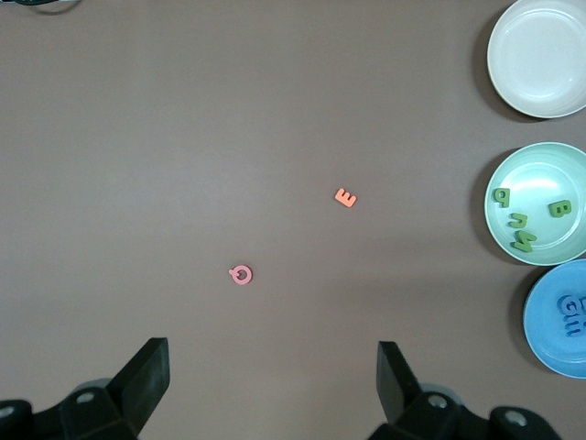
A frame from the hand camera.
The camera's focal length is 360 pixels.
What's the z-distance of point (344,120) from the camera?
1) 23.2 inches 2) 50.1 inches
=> 1)
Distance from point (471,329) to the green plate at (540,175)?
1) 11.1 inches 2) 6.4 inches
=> 1)
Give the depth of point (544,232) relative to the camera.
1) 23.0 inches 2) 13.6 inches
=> 1)
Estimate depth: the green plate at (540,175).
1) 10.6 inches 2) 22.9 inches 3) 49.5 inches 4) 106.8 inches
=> 2)
